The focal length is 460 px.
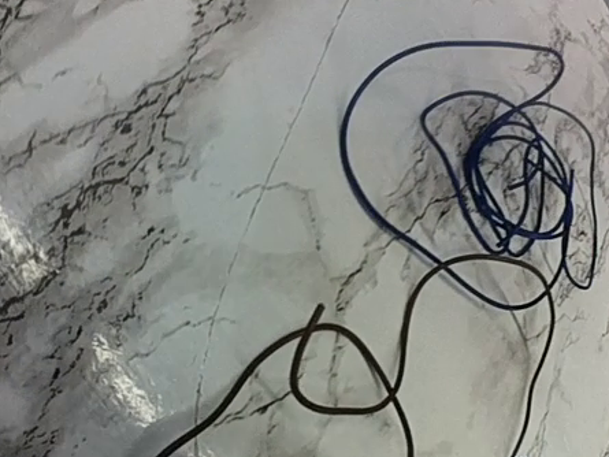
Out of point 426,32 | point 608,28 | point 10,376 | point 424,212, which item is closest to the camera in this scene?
point 10,376

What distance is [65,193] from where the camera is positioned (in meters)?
0.100

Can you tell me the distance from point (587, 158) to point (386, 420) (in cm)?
20.8

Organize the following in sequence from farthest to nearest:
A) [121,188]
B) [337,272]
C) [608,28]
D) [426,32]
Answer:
[608,28], [426,32], [337,272], [121,188]

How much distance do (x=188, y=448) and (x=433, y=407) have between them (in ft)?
0.276

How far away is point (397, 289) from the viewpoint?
145 millimetres

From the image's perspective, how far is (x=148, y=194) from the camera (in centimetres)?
11.1

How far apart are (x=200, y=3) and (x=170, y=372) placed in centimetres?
10.6

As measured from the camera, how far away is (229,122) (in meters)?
0.126

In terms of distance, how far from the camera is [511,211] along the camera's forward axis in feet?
0.609

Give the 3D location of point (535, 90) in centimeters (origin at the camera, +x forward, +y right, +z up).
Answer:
(22.0, 12.3, 7.6)

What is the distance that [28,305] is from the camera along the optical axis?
0.300 feet

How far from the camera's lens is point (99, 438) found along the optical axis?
0.305ft

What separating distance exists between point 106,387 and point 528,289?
6.65 inches

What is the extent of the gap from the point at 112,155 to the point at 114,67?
0.025 m

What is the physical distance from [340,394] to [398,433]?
27 mm

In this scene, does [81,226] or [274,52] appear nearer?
[81,226]

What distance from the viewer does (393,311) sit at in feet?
0.468

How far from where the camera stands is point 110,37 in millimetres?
112

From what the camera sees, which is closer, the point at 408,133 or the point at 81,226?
the point at 81,226

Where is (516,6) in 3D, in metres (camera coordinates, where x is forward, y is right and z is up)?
(0.232, 0.123, 0.133)

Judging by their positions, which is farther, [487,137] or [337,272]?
[487,137]

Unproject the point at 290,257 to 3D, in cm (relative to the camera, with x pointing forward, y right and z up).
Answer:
(12.8, -0.4, -0.8)
